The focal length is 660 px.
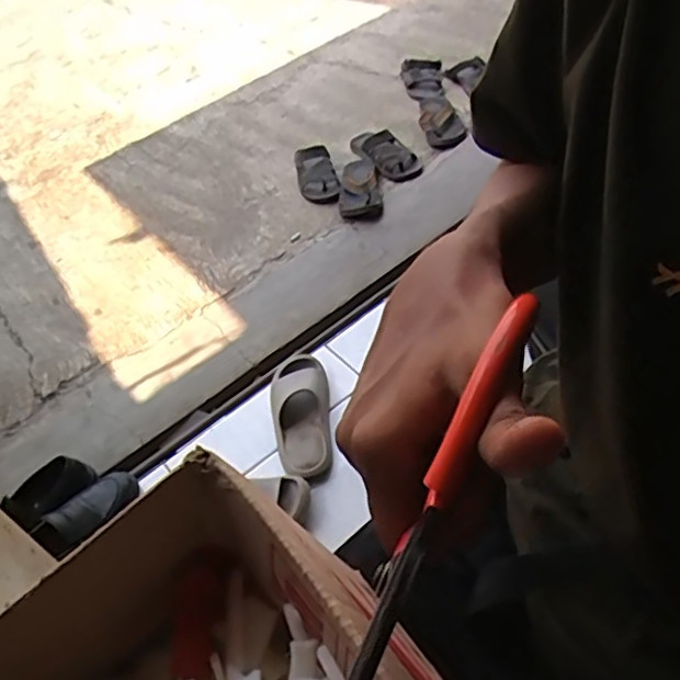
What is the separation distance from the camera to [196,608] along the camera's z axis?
30.8 centimetres

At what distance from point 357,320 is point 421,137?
0.724m

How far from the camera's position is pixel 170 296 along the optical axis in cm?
155.3

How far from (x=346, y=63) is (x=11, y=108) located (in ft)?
4.013

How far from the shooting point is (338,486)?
3.766 feet

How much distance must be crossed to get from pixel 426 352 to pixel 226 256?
56.77 inches

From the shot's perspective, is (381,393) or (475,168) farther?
(475,168)

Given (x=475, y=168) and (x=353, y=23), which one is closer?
(x=475, y=168)

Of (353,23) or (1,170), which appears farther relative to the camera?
(353,23)

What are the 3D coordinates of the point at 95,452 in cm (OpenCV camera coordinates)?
(-45.8, 21.1, 124.3)

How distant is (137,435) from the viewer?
1.274 meters

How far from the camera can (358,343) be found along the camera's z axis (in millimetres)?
1338

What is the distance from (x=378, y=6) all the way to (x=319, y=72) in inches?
20.23

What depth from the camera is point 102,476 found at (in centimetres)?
119.3

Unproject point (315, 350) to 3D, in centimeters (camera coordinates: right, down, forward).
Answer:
(-5.0, 2.1, 134.9)

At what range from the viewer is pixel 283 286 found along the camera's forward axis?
1500mm

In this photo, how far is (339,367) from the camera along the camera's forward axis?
131.6 centimetres

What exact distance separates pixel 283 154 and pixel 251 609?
1.736 meters

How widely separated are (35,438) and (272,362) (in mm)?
486

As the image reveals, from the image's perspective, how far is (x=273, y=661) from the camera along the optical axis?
28.5 cm

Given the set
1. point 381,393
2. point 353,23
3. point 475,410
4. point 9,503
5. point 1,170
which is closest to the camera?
point 475,410

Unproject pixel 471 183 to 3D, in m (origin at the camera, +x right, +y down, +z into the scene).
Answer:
(0.322, -0.384, 1.626)

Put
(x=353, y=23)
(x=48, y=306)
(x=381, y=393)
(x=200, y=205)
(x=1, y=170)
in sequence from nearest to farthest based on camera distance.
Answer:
1. (x=381, y=393)
2. (x=48, y=306)
3. (x=200, y=205)
4. (x=1, y=170)
5. (x=353, y=23)
